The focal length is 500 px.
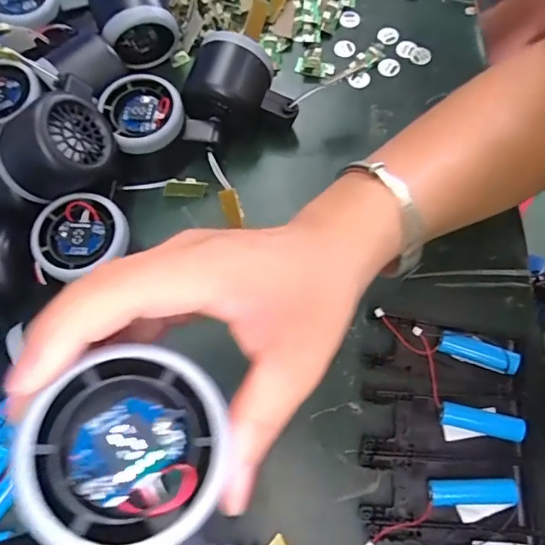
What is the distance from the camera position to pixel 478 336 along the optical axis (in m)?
0.330

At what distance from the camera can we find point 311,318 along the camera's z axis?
0.178 m

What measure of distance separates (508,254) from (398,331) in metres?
0.104

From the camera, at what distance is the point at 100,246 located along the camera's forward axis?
314mm

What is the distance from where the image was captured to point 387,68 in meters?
0.409

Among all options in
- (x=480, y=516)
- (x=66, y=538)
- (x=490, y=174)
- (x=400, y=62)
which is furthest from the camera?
(x=400, y=62)

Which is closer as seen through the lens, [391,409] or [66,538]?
[66,538]

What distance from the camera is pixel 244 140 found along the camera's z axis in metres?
0.381

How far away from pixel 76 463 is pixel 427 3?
0.447 meters

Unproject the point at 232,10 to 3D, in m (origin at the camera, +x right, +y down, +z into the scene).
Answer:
(-0.033, -0.214, 0.406)

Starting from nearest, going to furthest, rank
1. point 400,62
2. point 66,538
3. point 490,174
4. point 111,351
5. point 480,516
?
point 66,538 → point 111,351 → point 490,174 → point 480,516 → point 400,62

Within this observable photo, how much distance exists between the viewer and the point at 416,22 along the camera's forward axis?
421 millimetres

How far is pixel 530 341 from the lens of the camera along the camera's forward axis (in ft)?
1.082

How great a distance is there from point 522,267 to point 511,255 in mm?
11

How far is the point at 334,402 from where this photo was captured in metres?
0.328

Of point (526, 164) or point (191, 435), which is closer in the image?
point (191, 435)

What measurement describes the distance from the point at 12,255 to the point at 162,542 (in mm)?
243

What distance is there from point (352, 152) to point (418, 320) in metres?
0.148

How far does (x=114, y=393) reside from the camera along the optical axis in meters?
0.146

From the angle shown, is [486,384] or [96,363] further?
[486,384]

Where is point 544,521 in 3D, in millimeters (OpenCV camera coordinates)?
(168, 154, 307)

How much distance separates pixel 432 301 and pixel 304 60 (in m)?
0.218

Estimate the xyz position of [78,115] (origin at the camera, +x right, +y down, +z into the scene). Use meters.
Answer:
(-0.120, -0.097, 0.307)
